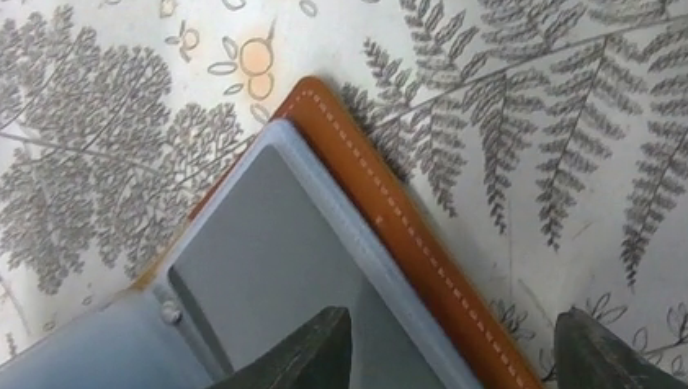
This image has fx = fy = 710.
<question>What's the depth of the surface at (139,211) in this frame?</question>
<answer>22.1 centimetres</answer>
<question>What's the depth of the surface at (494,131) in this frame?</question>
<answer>15.6 centimetres</answer>
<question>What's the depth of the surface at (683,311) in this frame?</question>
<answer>13.2 centimetres</answer>
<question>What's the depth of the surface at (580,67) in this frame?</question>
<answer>14.5 centimetres</answer>
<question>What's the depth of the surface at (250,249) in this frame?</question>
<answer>18.5 centimetres</answer>
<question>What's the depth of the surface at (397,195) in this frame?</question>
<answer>16.6 centimetres</answer>
